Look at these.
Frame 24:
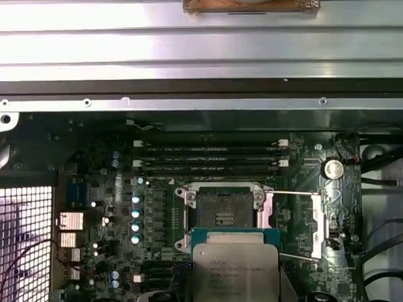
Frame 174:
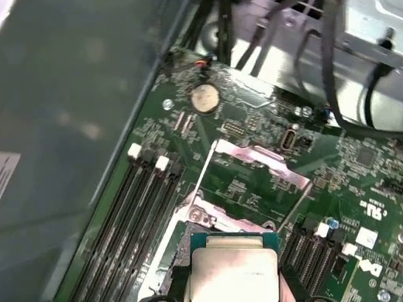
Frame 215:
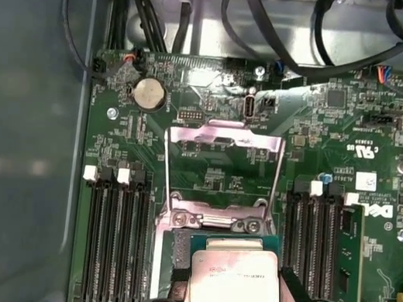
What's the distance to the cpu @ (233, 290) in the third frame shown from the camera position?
14.7 cm.

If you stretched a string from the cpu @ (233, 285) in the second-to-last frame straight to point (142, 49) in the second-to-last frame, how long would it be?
14.4 cm.

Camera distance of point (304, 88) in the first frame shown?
17.3 cm.

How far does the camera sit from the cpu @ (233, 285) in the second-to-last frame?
14.9 cm.

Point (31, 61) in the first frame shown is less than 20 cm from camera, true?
Nope.

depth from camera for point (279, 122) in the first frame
27.6 cm.

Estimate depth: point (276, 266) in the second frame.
15.0 cm.

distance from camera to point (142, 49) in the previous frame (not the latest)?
18.9 cm.

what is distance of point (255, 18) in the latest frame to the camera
15.0 cm.

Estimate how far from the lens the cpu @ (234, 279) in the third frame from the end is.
15.0 cm.

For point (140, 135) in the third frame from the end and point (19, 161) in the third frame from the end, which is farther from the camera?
Point (140, 135) in the third frame from the end.

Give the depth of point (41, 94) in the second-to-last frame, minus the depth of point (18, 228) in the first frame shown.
-13.2 cm.

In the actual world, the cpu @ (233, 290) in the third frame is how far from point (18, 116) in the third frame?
12.8 cm.

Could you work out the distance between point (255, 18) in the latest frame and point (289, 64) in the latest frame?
4.0 cm.

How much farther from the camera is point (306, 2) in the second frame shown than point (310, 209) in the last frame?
2.9 cm.

